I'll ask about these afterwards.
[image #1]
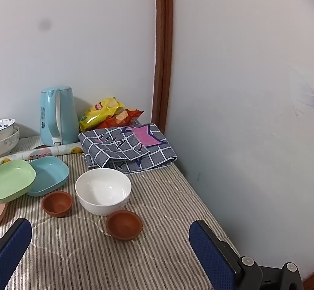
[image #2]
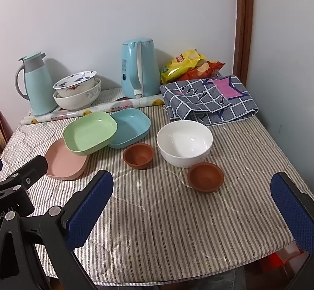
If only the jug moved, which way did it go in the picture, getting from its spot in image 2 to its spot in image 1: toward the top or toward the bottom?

toward the bottom

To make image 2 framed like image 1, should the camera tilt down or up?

up

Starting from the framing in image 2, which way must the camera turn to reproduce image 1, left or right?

right

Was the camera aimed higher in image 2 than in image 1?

no

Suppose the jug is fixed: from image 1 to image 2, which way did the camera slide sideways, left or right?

left

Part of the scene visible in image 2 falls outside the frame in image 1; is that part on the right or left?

left

